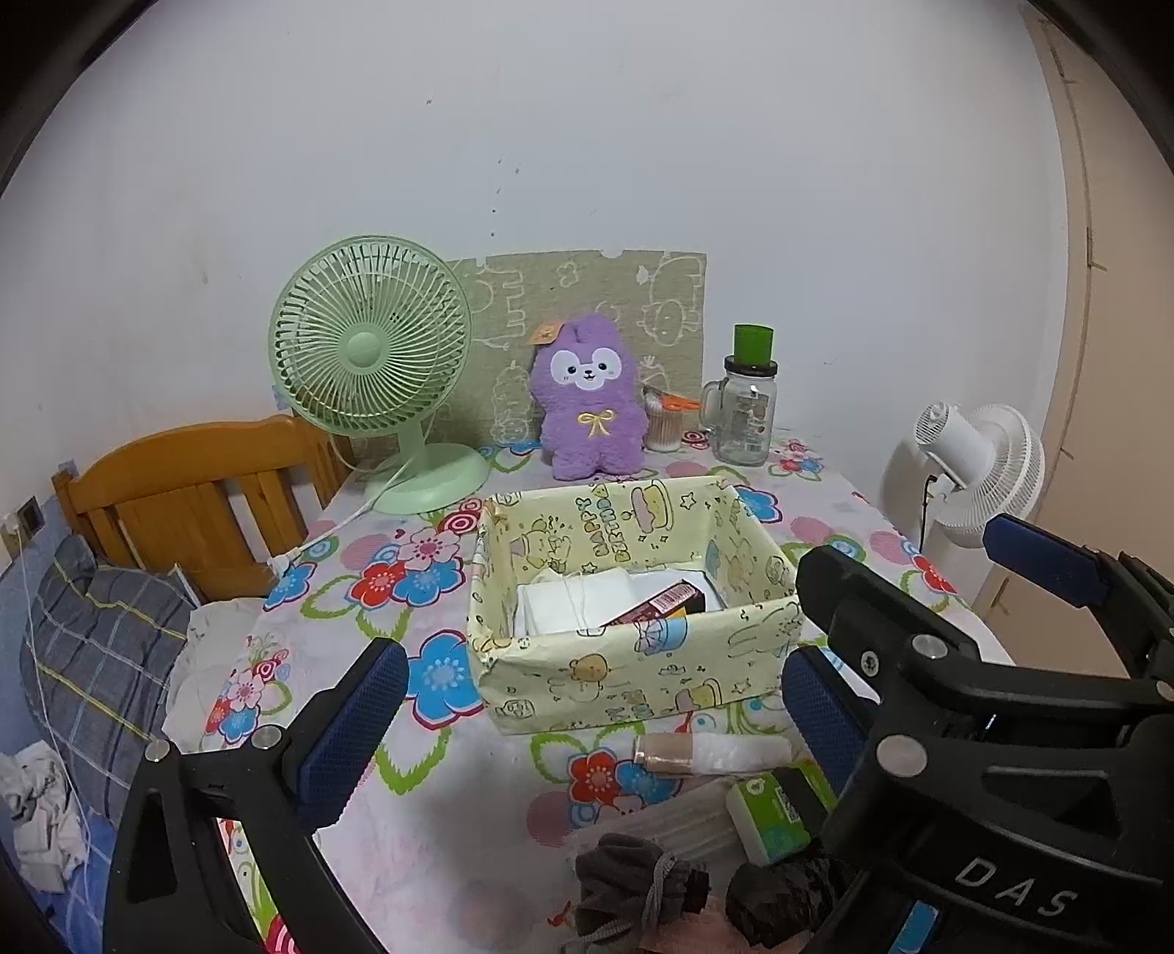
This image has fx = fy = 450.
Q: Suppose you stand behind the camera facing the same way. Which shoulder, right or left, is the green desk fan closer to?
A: left
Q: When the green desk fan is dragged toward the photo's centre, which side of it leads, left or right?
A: right
